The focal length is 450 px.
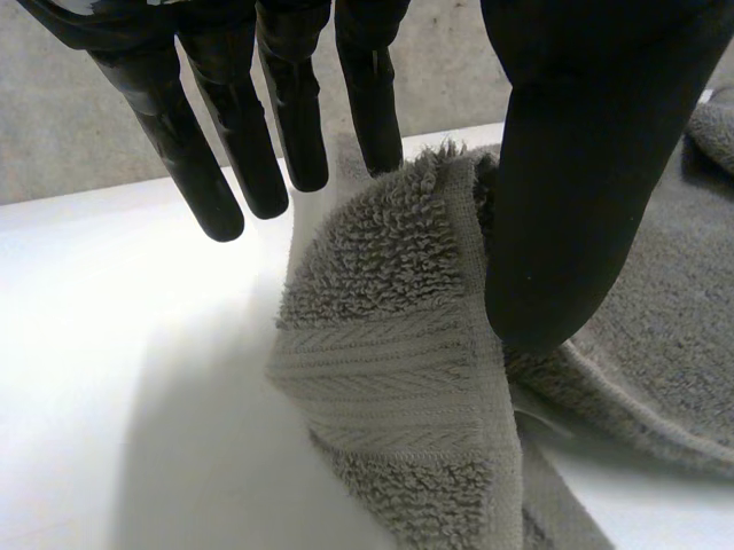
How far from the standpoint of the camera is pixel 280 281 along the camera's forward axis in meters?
0.274

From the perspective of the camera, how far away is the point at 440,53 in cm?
64.6

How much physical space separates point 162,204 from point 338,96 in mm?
295

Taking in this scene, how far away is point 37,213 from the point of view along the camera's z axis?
0.500m

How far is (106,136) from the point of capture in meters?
0.567

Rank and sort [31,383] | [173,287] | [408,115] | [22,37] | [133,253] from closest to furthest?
[31,383] < [173,287] < [133,253] < [22,37] < [408,115]

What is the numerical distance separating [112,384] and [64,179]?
493mm

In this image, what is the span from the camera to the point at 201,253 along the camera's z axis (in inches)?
12.86

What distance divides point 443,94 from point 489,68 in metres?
0.082

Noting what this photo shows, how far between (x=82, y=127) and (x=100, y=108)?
0.111 feet

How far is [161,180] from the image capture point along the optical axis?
1.915 ft

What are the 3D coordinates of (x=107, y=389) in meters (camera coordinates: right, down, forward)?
(-0.117, 0.050, 0.201)

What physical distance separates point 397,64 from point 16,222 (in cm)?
50.7

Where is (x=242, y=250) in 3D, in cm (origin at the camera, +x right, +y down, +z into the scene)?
(-9.0, -2.0, 32.3)

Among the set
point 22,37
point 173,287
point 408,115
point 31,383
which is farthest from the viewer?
point 408,115

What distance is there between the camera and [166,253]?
335 millimetres

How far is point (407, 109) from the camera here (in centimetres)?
66.5

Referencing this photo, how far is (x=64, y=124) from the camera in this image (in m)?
0.550

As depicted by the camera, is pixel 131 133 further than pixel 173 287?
Yes

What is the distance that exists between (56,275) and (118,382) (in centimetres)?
17.0

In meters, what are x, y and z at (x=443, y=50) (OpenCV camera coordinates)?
(0.108, -0.329, 0.646)

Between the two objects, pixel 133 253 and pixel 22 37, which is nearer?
pixel 133 253

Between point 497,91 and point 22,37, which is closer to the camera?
point 22,37
